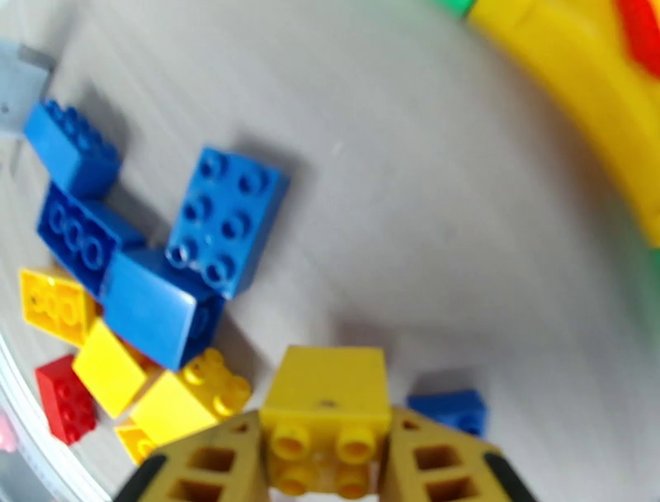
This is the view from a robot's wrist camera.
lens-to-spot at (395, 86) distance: 12.4 cm
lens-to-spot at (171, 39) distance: 13.2 cm
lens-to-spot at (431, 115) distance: 12.4 cm
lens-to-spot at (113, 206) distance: 14.3 cm
